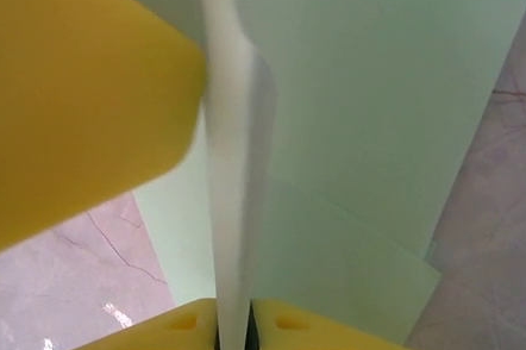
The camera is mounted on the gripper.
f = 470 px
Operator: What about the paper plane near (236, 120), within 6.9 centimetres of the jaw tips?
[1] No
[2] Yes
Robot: [2]
